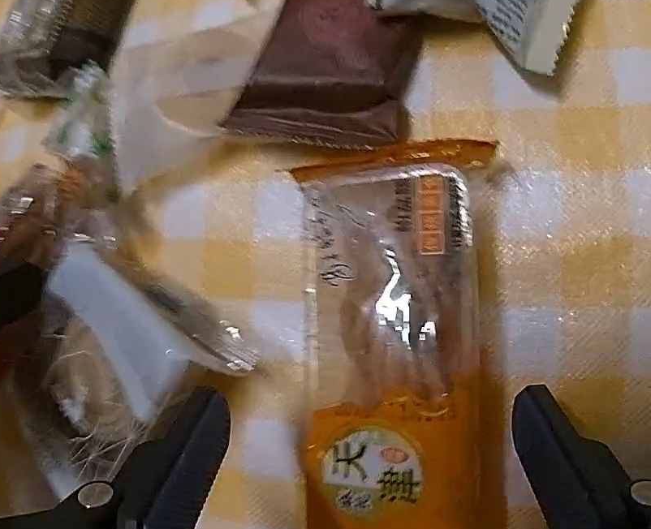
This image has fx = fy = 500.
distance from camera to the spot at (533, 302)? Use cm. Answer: 12.1 centimeters
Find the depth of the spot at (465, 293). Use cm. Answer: 10.9 centimeters
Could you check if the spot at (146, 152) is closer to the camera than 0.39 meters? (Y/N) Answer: Y
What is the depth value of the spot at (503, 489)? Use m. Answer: 0.120 meters
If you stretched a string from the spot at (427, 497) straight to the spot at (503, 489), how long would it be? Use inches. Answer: 1.2 inches
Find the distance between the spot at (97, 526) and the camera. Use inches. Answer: 2.6 inches
